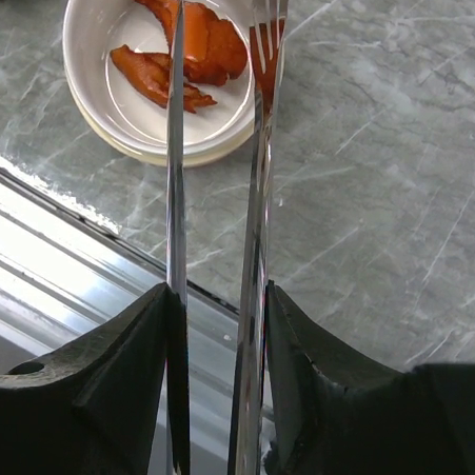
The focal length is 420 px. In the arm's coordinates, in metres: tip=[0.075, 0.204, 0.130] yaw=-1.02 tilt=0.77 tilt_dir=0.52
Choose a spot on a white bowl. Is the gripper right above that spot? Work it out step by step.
White bowl: pixel (100, 21)
Spot straight below the gripper: (220, 254)
Error right in the picture ≈ -0.064 m
Error up in the picture ≈ 0.132 m
Picture right, in the arm's axes = (cos(yaw), sin(yaw)) = (cos(-1.02), sin(-1.02)) = (0.523, -0.852)
Picture up, in the arm's axes = (-sin(yaw), cos(yaw)) = (0.852, 0.523)
Move = error right × picture right + error up × picture up = -0.064 × (0.523, -0.852) + 0.132 × (0.852, 0.523) = (0.079, 0.124) m
New position = tip + move = (0.075, 0.204) + (0.079, 0.124) = (0.154, 0.328) m
Distance to move = √(0.079² + 0.124²) = 0.147 m
Lined up (within 0.02 m)? 0.147 ≥ 0.02, so no
